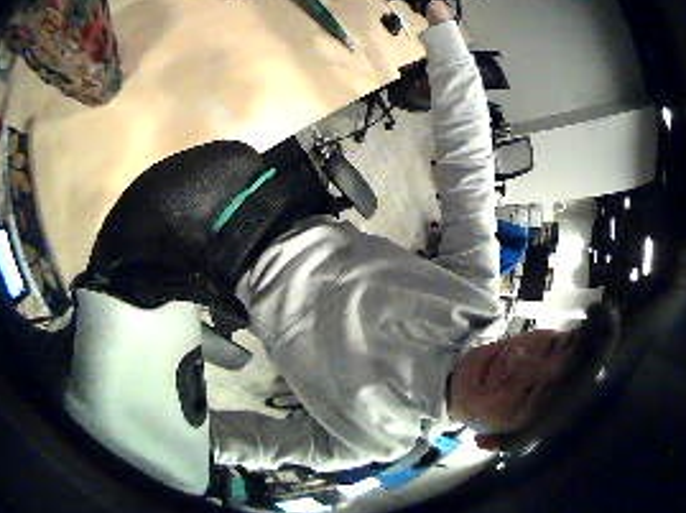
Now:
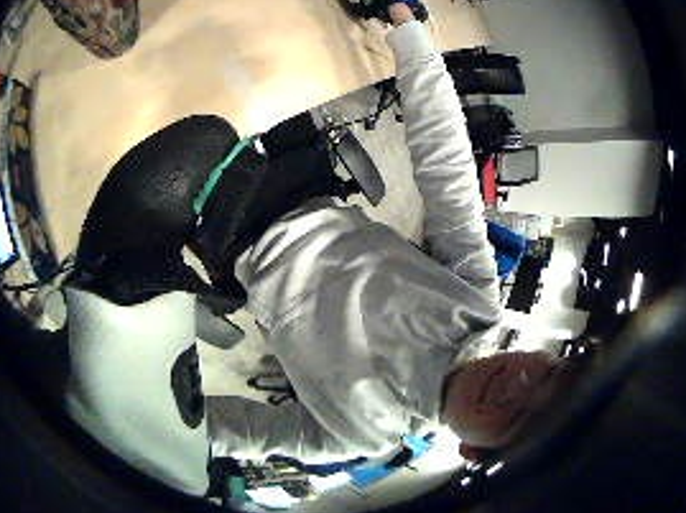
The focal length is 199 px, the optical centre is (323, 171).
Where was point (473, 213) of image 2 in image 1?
moved
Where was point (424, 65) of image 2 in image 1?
moved
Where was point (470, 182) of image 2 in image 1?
moved
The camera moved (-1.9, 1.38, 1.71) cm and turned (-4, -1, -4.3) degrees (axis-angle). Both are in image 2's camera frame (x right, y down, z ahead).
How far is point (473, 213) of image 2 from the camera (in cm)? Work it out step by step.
In image 1: it moved, so can't triangulate
Depth ≈ 29.4 cm
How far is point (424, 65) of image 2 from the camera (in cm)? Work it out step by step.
In image 1: it moved, so can't triangulate
Depth ≈ 29.3 cm
